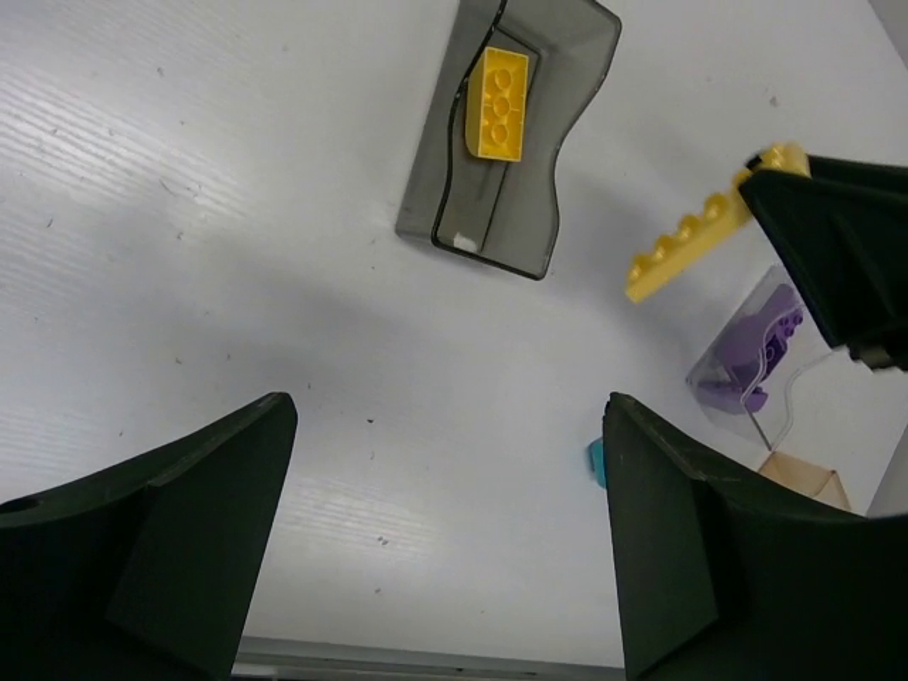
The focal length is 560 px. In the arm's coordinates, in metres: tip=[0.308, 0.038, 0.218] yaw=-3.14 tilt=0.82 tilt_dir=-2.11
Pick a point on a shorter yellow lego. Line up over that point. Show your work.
Shorter yellow lego: pixel (501, 102)
Where the gripper would land: (276, 308)
Error right in the picture ≈ 0.137 m
Error up in the picture ≈ 0.124 m
Picture right, in the arm's axes = (cos(yaw), sin(yaw)) = (cos(-3.14), sin(-3.14)) = (-1.000, -0.002)
Picture up, in the arm's axes = (-sin(yaw), cos(yaw)) = (0.002, -1.000)
Move = error right × picture right + error up × picture up = 0.137 × (-1.000, -0.002) + 0.124 × (0.002, -1.000) = (-0.137, -0.124) m
Goal = tip + move = (0.308, 0.038) + (-0.137, -0.124) = (0.171, -0.086) m
Distance to move = √((-0.137)² + (-0.124)²) = 0.185 m
Lined up before the move (within 0.02 m)? 0.185 ≥ 0.02, so no
